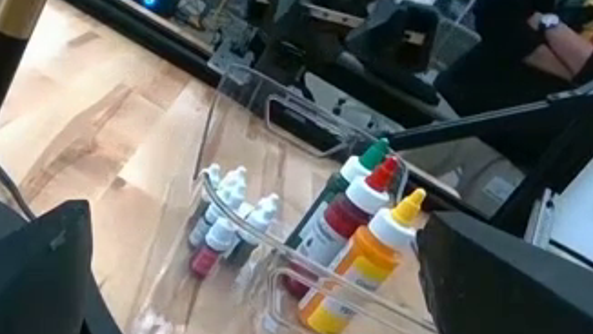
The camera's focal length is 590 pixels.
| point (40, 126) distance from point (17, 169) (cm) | 6 |
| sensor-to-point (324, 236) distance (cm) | 42 |
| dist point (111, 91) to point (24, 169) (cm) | 17 |
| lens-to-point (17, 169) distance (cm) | 36 |
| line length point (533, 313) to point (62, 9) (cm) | 62 |
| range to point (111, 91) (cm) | 52 |
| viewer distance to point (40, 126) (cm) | 41 |
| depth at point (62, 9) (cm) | 60 |
